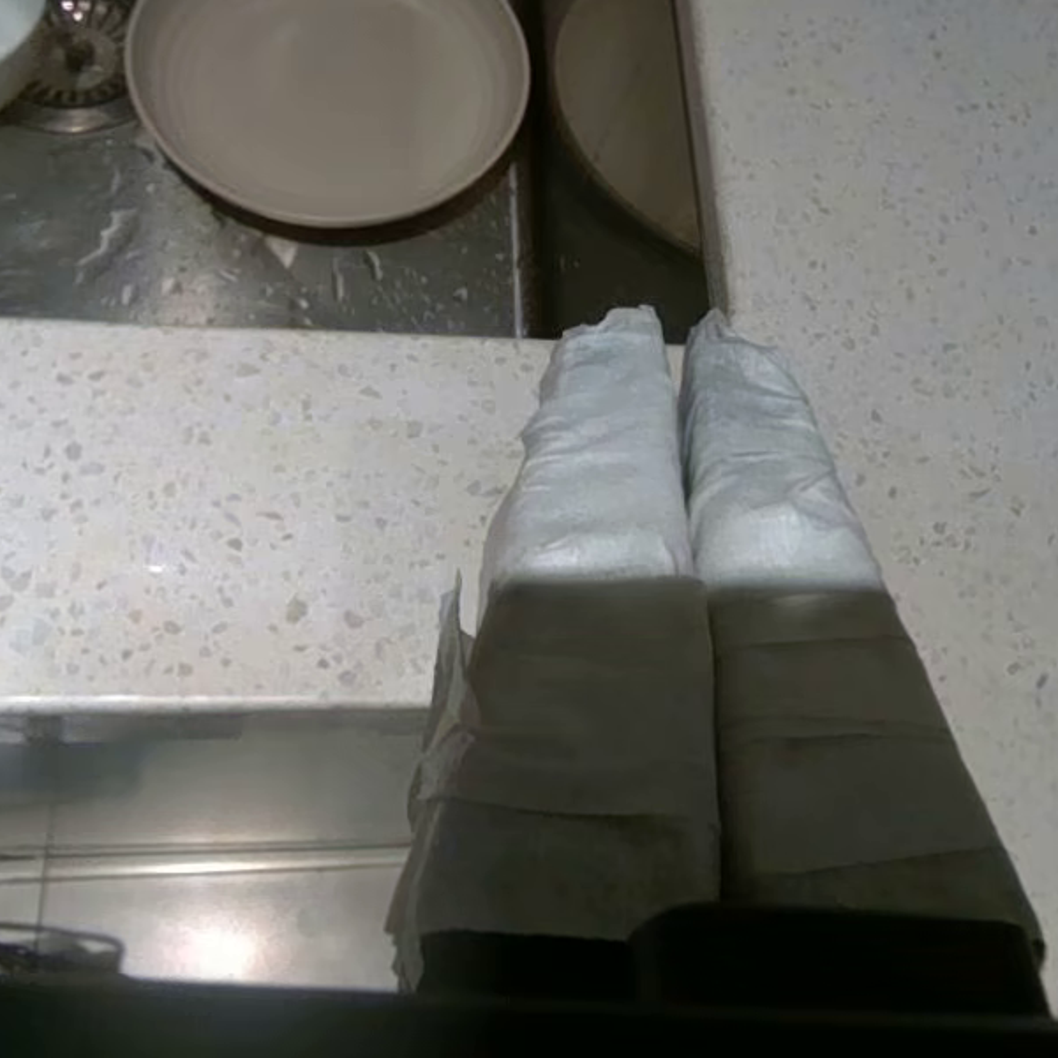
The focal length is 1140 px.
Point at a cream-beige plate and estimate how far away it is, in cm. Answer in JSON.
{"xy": [328, 50], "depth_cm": 60.3}
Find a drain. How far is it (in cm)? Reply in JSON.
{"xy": [78, 90], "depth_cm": 57.2}
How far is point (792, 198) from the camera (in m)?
0.36
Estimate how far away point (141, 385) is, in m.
0.29
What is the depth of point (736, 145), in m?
0.36
